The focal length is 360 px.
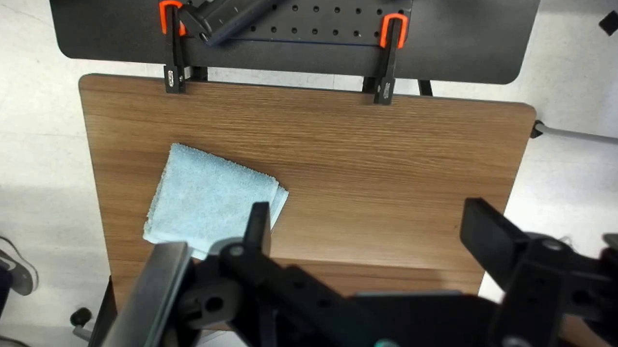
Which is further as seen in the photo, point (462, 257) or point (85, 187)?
point (85, 187)

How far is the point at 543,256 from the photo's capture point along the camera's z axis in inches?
4.11

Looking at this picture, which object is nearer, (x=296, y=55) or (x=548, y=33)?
(x=296, y=55)

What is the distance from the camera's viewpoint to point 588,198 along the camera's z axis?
1270 millimetres

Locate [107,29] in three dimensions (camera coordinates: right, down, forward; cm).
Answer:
(-25.5, -18.3, 45.3)

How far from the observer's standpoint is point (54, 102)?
1170 millimetres

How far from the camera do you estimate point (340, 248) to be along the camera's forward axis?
0.57 m

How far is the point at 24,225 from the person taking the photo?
53.92 inches

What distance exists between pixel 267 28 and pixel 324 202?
256 mm

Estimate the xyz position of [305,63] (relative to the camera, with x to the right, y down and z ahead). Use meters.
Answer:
(-0.005, -0.142, 0.459)

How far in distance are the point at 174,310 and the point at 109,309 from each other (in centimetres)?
69.2

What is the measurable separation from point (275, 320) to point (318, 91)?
0.41m

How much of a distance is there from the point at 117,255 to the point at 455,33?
0.60 m

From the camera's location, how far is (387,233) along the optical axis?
55.8 centimetres

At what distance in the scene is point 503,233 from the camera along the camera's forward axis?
0.12 metres

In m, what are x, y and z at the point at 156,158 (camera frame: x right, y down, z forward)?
(-0.222, -0.022, 0.520)

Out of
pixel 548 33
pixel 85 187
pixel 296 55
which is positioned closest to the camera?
pixel 296 55

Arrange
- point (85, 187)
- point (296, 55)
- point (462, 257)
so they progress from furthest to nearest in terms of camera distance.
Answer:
point (85, 187), point (462, 257), point (296, 55)

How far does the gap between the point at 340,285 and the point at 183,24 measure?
1.489 feet

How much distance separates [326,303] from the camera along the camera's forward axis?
8.3 cm

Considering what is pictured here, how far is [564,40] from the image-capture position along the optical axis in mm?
1062

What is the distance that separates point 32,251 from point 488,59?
1.70 metres

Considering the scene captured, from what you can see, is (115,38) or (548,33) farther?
(548,33)
